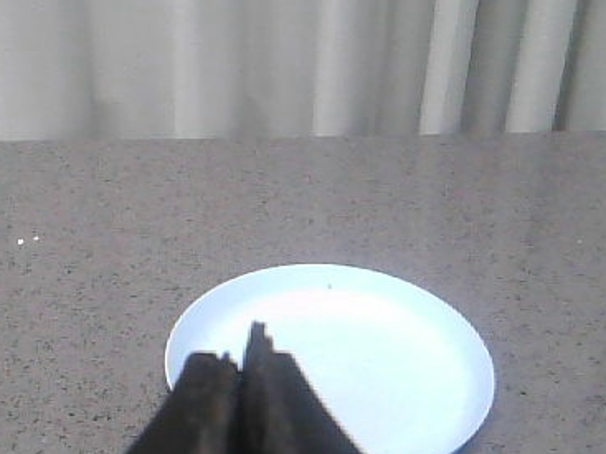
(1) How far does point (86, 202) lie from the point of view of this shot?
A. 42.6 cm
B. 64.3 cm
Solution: B
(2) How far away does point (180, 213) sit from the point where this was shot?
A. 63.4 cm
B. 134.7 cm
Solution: A
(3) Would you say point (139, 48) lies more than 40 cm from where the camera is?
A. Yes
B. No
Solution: A
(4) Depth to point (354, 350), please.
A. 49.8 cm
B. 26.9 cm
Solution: A
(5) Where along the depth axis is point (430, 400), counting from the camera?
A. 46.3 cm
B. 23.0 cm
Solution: A
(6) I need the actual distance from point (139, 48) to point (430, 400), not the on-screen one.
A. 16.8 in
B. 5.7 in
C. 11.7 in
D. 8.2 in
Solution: A
